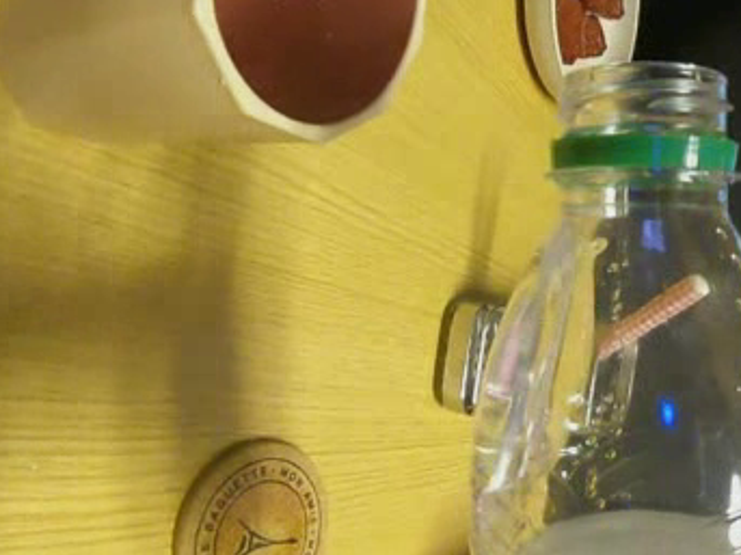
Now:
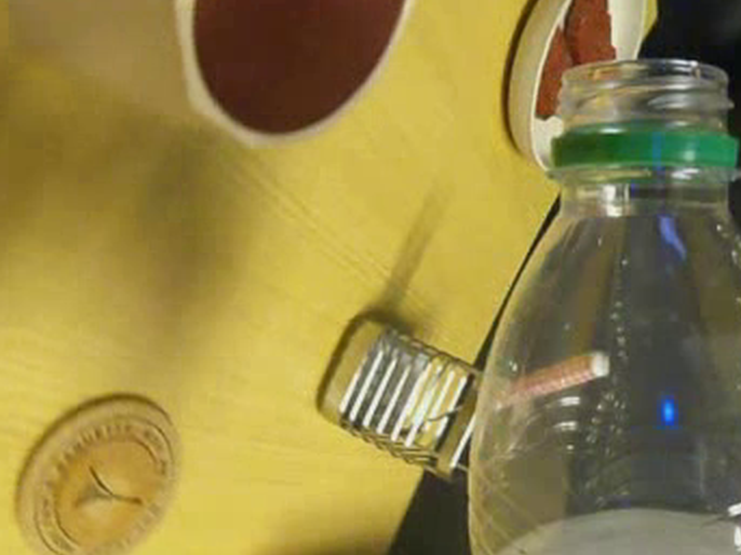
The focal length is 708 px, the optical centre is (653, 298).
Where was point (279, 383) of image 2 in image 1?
[395, 386]
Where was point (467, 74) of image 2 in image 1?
[483, 36]
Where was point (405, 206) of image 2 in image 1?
[463, 180]
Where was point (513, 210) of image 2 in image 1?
hidden
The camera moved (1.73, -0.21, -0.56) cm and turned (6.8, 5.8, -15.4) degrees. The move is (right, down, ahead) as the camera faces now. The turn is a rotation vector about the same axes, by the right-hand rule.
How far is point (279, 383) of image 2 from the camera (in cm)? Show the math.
In image 1: (395, 386)
Lens distortion: too large to triangulate
Depth by eye ≈ 38.2 cm
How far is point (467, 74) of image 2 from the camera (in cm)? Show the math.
In image 1: (483, 36)
Lens distortion: too large to triangulate
Depth by eye ≈ 45.1 cm
